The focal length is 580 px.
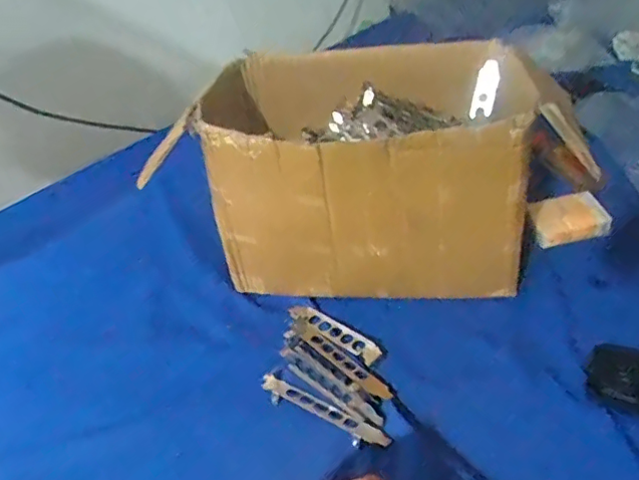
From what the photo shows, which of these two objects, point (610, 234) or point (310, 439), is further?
point (610, 234)

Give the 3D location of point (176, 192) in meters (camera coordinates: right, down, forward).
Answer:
(-0.194, -0.065, 0.792)

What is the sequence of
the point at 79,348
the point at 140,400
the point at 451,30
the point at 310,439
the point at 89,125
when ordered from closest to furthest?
the point at 310,439 → the point at 140,400 → the point at 79,348 → the point at 89,125 → the point at 451,30

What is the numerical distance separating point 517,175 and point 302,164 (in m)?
0.18

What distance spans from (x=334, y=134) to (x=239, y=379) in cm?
25.0

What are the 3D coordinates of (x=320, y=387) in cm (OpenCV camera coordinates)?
(0.1, 12.9, 50.7)

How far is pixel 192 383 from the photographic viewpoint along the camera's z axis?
0.54m

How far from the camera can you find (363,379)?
502 mm

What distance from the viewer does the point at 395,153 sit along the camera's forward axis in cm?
46.4

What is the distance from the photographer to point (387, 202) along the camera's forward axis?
0.50 metres

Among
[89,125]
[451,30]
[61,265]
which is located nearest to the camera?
[61,265]

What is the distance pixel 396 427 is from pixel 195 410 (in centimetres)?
18.2

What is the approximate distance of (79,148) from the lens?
1.05m

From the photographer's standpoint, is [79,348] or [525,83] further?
[79,348]

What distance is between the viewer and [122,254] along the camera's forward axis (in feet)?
2.36

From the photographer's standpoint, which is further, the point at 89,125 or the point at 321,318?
the point at 89,125

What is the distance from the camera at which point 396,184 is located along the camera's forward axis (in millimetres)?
484

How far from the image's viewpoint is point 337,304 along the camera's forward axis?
0.58 meters

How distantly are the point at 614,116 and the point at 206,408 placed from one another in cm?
65.4

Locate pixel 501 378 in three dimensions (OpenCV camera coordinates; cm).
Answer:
(15.7, 11.9, 49.2)

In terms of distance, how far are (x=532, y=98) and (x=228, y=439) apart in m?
0.39

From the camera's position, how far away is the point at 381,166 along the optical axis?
47.0cm

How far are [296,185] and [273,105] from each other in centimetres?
20.4
